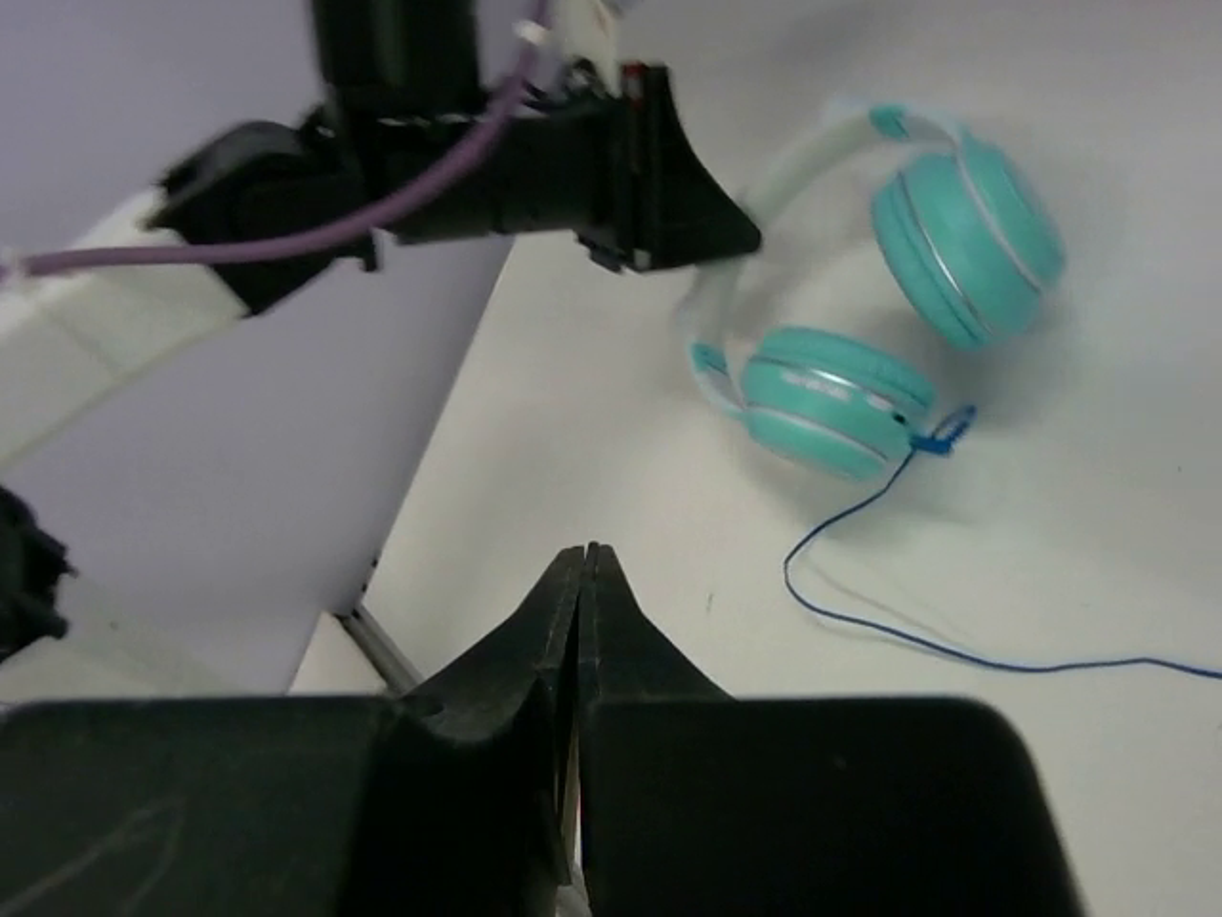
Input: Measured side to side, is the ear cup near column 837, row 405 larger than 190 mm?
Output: No.
